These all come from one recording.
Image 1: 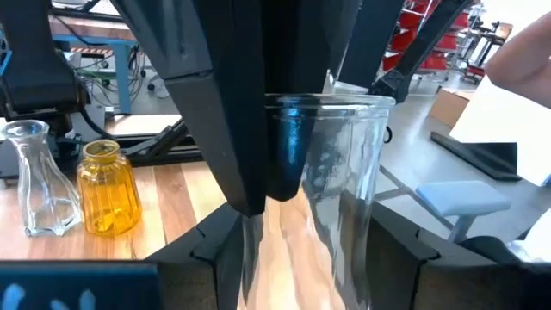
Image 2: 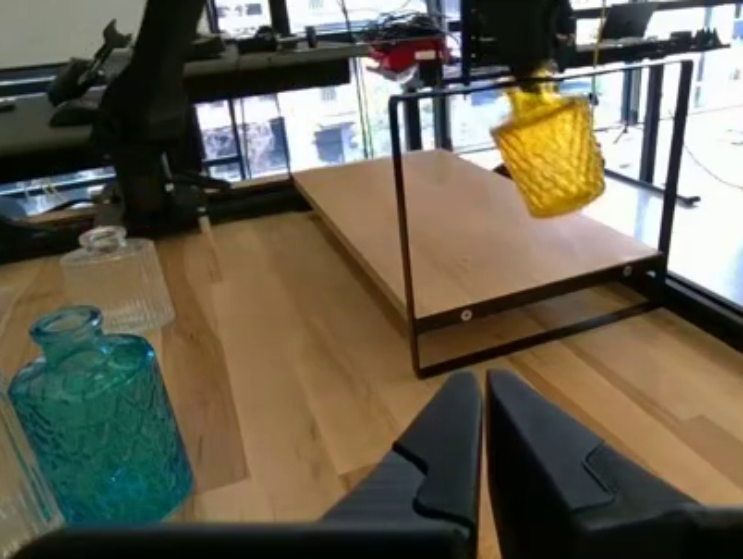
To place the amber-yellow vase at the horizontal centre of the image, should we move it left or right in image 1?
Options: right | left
right
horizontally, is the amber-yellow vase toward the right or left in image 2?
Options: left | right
right
